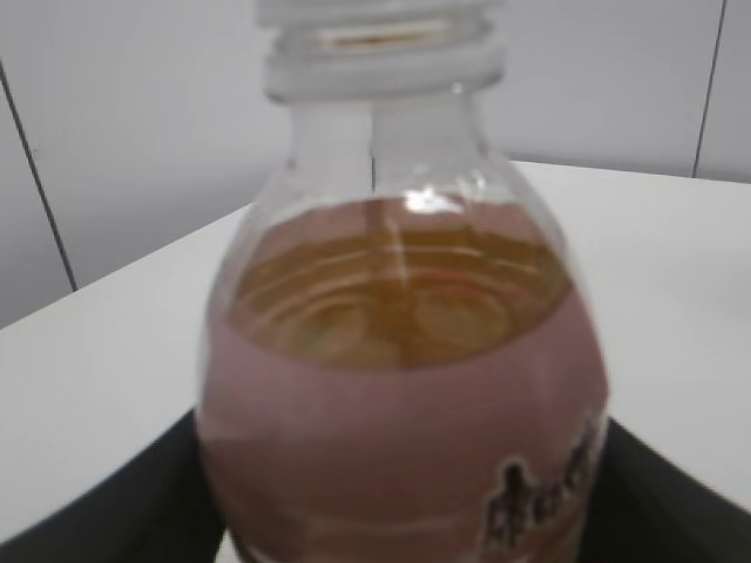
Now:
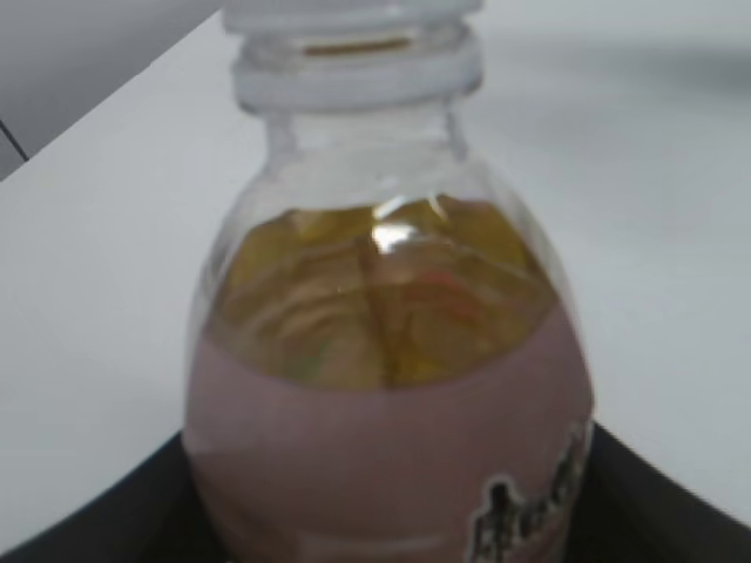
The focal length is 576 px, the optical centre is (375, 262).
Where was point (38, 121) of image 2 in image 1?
[97, 256]
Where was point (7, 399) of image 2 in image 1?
out of view
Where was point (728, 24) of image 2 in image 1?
out of view
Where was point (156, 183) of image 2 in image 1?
[194, 326]
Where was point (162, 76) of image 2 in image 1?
[225, 233]
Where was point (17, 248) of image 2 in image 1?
[35, 369]
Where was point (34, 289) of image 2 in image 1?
[38, 414]
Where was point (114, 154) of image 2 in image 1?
[161, 294]
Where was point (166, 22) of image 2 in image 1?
[240, 191]
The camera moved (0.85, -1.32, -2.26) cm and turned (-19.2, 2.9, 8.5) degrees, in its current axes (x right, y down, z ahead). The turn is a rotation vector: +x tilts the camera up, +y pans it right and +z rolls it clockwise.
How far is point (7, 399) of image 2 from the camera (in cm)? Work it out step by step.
In image 1: out of view, so can't triangulate
Depth by eye ≈ 29.5 cm
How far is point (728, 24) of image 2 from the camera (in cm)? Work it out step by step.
In image 1: out of view, so can't triangulate
Depth by eye ≈ 42.4 cm
